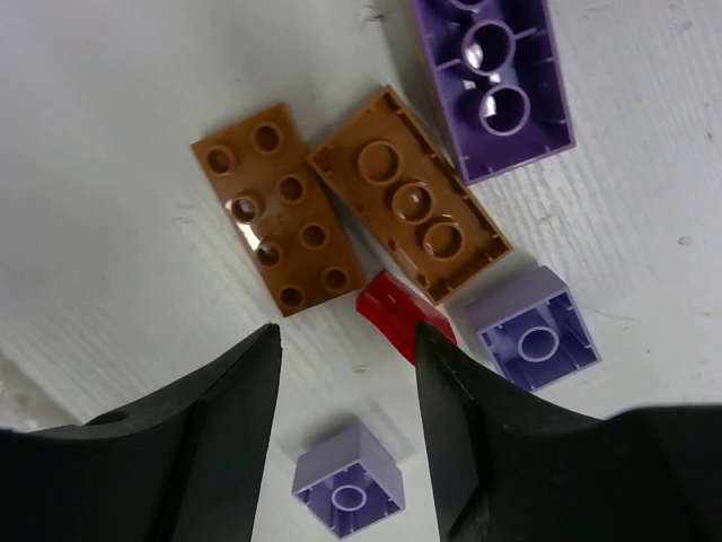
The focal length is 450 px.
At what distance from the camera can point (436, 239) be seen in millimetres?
142

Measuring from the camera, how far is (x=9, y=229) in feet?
0.497

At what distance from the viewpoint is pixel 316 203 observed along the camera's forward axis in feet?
0.450

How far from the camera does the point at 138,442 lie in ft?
0.178

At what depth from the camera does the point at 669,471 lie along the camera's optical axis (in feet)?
0.103

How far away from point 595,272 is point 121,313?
172 millimetres

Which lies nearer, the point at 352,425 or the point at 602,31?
the point at 602,31

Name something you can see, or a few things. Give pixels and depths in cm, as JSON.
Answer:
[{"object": "desk", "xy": [114, 92], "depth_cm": 13.5}, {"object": "red lego", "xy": [401, 320], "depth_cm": 14.9}]

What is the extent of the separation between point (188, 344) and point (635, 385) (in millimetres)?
175

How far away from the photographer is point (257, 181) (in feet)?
0.441

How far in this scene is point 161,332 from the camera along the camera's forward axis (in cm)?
16.6

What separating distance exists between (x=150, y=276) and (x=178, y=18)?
0.083 m

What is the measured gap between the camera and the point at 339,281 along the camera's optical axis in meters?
0.147

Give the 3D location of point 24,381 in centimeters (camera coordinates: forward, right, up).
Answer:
(17.5, -13.4, -4.2)

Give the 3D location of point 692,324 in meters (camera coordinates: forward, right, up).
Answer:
(0.165, 0.123, -0.019)

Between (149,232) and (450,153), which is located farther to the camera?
(149,232)

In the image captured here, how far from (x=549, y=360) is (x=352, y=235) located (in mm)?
78

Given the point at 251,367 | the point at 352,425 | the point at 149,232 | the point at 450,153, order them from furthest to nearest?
the point at 352,425, the point at 149,232, the point at 450,153, the point at 251,367
